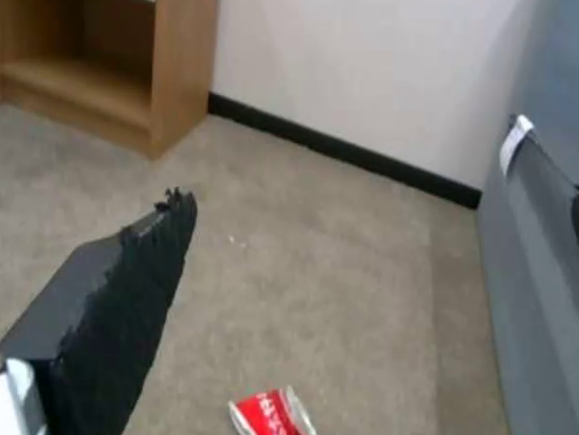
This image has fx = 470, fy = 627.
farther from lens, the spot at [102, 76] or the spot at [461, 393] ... The spot at [102, 76]
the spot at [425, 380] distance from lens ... 30.4in
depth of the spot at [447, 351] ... 33.0in
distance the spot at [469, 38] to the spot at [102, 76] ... 38.2in
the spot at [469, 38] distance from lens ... 46.3in
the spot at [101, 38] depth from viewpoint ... 55.4in
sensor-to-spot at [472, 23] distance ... 45.7in
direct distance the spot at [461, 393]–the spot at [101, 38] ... 47.9in
